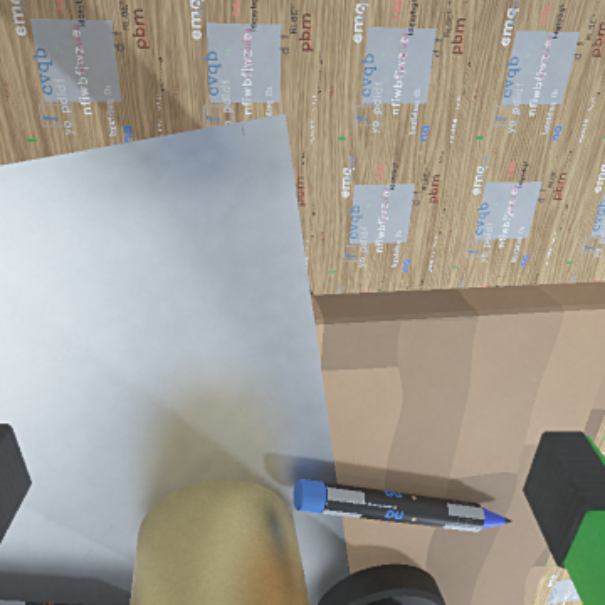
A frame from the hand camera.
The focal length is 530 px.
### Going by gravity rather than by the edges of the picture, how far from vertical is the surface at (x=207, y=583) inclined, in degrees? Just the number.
0

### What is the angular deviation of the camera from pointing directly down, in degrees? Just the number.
30

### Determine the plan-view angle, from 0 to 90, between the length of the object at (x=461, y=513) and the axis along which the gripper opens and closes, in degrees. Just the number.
18

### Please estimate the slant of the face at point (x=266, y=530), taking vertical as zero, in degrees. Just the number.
0

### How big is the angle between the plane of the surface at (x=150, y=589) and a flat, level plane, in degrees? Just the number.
90

